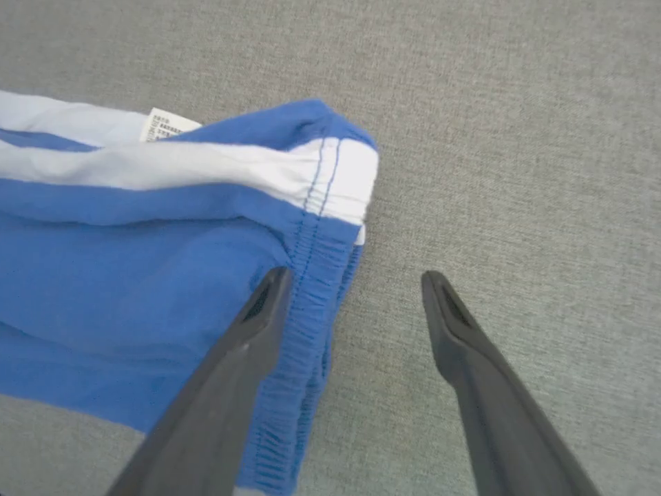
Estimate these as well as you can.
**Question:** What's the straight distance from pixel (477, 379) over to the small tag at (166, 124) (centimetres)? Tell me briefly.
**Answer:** As the crow flies, pixel (477, 379) to the small tag at (166, 124) is 15.0 cm.

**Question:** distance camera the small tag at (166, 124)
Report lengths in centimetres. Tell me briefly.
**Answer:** Looking through the camera, the small tag at (166, 124) is about 14.7 cm away.

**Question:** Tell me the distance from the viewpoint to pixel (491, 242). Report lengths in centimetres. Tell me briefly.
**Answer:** Looking through the camera, pixel (491, 242) is about 13.1 cm away.

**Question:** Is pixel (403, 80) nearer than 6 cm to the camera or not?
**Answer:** No

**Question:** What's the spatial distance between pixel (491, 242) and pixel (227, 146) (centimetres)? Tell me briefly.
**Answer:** Between pixel (491, 242) and pixel (227, 146), the distance is 10.2 cm.

